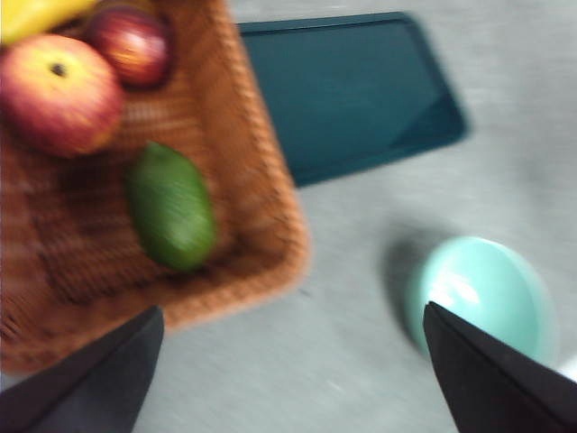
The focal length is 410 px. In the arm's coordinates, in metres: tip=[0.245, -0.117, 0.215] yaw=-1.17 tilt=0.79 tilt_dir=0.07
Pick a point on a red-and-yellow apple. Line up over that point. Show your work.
Red-and-yellow apple: at (59, 94)
Where the gripper would land: (213, 353)
Offset right in the image ~ -0.108 m
Offset up in the image ~ 0.137 m
Image right, in the arm's axes = (cos(yaw), sin(yaw)) = (cos(-1.17), sin(-1.17)) = (0.390, -0.921)
Image up, in the arm's axes = (-sin(yaw), cos(yaw)) = (0.921, 0.390)
Move = offset right * image right + offset up * image up = -0.108 * (0.390, -0.921) + 0.137 * (0.921, 0.390) = (0.084, 0.153) m
Target = tip + move = (0.245, -0.117) + (0.084, 0.153) = (0.329, 0.036) m
Distance to move = sqrt(0.084**2 + 0.153**2) = 0.175 m
Lined up already (within 0.02 m)? 0.175 >= 0.02, so no
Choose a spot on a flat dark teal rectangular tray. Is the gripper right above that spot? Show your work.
Flat dark teal rectangular tray: at (348, 90)
Where the gripper would land: (213, 353)
Offset right in the image ~ 0.116 m
Offset up in the image ~ 0.251 m
Image right, in the arm's axes = (cos(yaw), sin(yaw)) = (cos(-1.17), sin(-1.17)) = (0.390, -0.921)
Image up, in the arm's axes = (-sin(yaw), cos(yaw)) = (0.921, 0.390)
Move = offset right * image right + offset up * image up = 0.116 * (0.390, -0.921) + 0.251 * (0.921, 0.390) = (0.276, -0.009) m
Target = tip + move = (0.245, -0.117) + (0.276, -0.009) = (0.521, -0.126) m
Distance to move = sqrt(0.276**2 + (-0.009)**2) = 0.276 m
Lined up (within 0.02 m)? 0.276 >= 0.02, so no
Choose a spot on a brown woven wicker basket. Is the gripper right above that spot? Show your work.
Brown woven wicker basket: at (262, 198)
Where the gripper would land: (213, 353)
Offset right in the image ~ 0.022 m
Offset up in the image ~ 0.104 m
Image right, in the arm's axes = (cos(yaw), sin(yaw)) = (cos(-1.17), sin(-1.17)) = (0.390, -0.921)
Image up, in the arm's axes = (-sin(yaw), cos(yaw)) = (0.921, 0.390)
Move = offset right * image right + offset up * image up = 0.022 * (0.390, -0.921) + 0.104 * (0.921, 0.390) = (0.104, 0.020) m
Target = tip + move = (0.245, -0.117) + (0.104, 0.020) = (0.349, -0.097) m
Distance to move = sqrt(0.104**2 + 0.020**2) = 0.106 m
Lined up (within 0.02 m)? 0.106 >= 0.02, so no
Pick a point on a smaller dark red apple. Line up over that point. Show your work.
Smaller dark red apple: at (132, 43)
Where the gripper would land: (213, 353)
Offset right in the image ~ -0.077 m
Offset up in the image ~ 0.191 m
Image right, in the arm's axes = (cos(yaw), sin(yaw)) = (cos(-1.17), sin(-1.17)) = (0.390, -0.921)
Image up, in the arm's axes = (-sin(yaw), cos(yaw)) = (0.921, 0.390)
Move = offset right * image right + offset up * image up = -0.077 * (0.390, -0.921) + 0.191 * (0.921, 0.390) = (0.146, 0.145) m
Target = tip + move = (0.245, -0.117) + (0.146, 0.145) = (0.391, 0.028) m
Distance to move = sqrt(0.146**2 + 0.145**2) = 0.206 m
Lined up already (within 0.02 m)? 0.206 >= 0.02, so no
